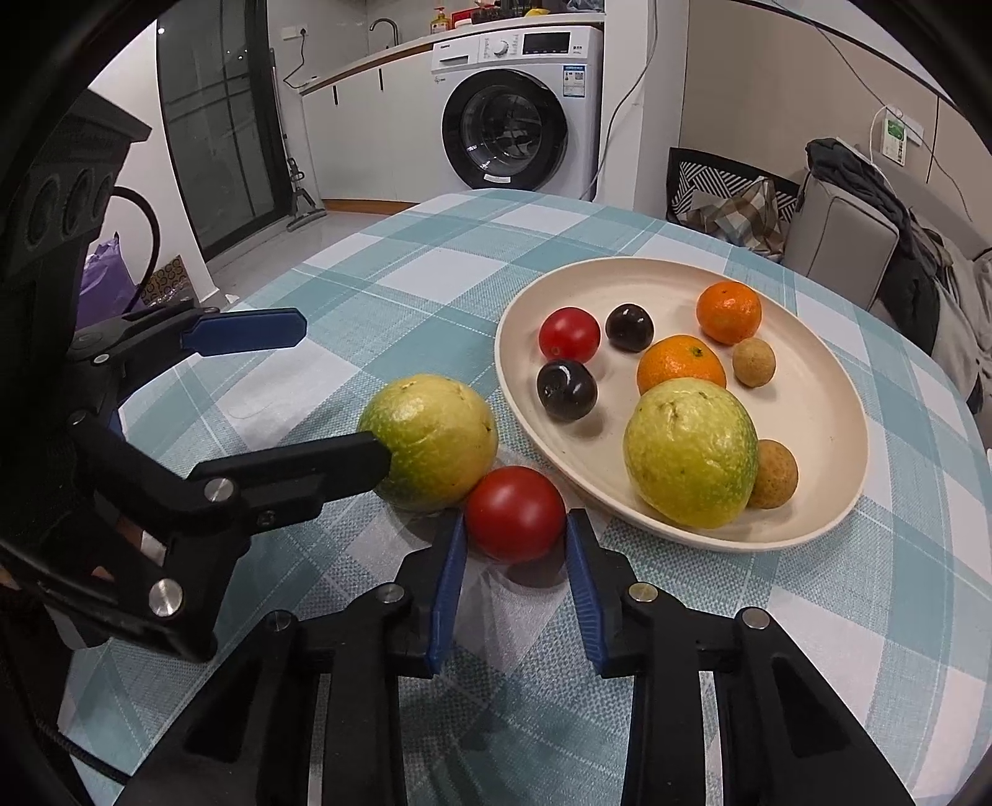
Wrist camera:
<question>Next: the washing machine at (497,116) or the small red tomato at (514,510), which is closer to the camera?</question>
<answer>small red tomato</answer>
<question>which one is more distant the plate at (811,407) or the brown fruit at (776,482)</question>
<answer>plate</answer>
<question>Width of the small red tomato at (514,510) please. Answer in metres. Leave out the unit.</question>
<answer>0.030</answer>
